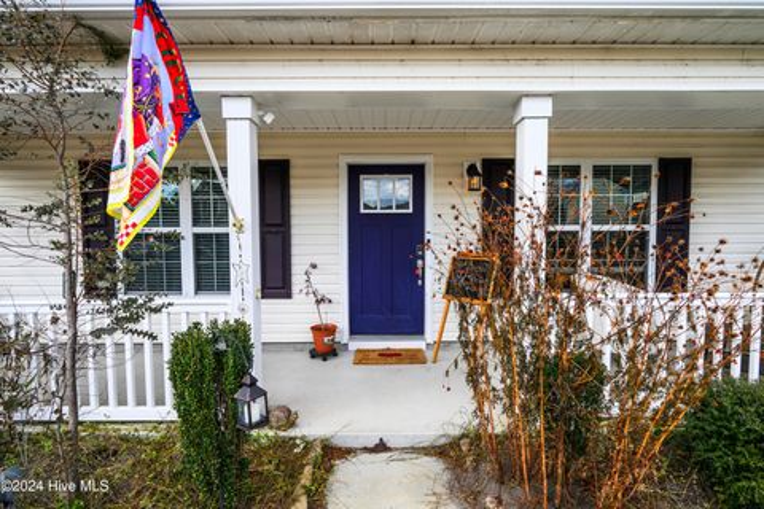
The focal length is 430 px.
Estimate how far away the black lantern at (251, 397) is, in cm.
202.5
